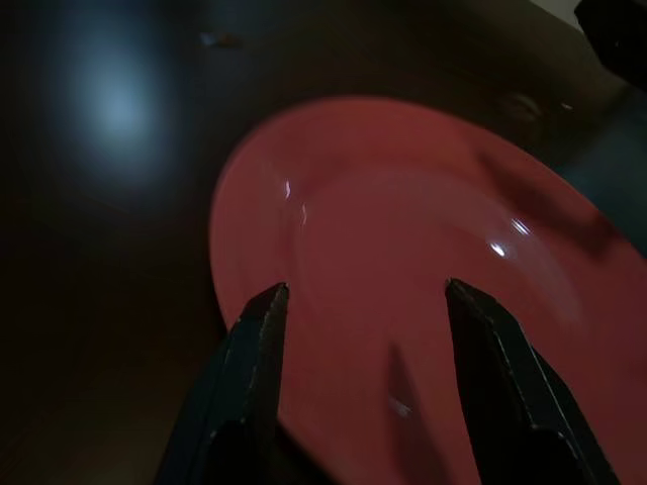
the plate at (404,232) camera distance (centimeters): 21
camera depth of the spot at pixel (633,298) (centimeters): 20
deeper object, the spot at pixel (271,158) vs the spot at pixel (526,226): spot at pixel (526,226)
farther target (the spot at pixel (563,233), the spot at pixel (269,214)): spot at pixel (563,233)
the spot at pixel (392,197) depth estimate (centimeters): 22
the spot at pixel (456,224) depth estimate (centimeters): 22
